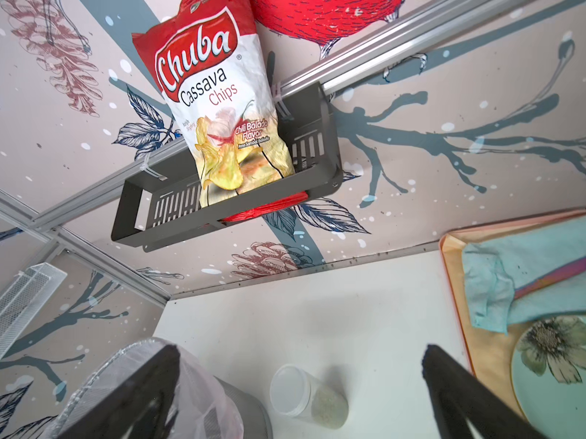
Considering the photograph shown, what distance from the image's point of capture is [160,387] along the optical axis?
0.086 m

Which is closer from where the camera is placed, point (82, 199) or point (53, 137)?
point (53, 137)

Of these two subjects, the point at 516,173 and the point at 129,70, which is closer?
the point at 129,70

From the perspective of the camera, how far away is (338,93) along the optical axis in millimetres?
382

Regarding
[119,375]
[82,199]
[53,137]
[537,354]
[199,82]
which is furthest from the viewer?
[82,199]

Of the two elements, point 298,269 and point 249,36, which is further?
point 298,269

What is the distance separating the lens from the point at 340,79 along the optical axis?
318mm

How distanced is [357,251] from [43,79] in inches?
27.48

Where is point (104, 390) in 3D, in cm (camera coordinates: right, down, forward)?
(-30.2, 25.6, 40.5)

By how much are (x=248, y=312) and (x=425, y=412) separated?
1.459 ft

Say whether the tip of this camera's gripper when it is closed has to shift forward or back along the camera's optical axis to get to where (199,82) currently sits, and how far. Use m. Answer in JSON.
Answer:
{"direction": "forward", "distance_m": 0.212}

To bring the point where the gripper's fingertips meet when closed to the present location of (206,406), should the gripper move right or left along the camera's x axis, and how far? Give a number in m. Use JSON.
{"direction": "left", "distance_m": 0.114}

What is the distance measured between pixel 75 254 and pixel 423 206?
0.943 meters

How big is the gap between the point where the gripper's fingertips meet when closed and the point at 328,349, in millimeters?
477

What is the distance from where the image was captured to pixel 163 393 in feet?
0.288

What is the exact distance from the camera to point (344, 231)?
1.969 feet

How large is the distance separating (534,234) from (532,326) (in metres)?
0.163

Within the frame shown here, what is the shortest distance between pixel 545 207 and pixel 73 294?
1.169 m

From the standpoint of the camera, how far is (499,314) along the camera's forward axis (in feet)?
1.293

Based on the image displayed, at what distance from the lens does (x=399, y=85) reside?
362 mm

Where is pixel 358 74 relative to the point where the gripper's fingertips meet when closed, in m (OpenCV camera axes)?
(0.081, -0.223, 0.215)

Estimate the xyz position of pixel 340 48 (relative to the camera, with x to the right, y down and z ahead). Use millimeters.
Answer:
(65, -217, 332)

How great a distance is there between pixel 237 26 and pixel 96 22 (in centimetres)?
24.2

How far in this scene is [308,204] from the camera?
1.825ft

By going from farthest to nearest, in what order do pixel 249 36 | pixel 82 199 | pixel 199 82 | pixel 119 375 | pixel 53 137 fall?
pixel 82 199, pixel 53 137, pixel 119 375, pixel 199 82, pixel 249 36

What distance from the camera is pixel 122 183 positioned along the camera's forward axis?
1.631ft

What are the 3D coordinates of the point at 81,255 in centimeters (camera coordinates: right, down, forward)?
(-61.8, 9.7, 73.5)
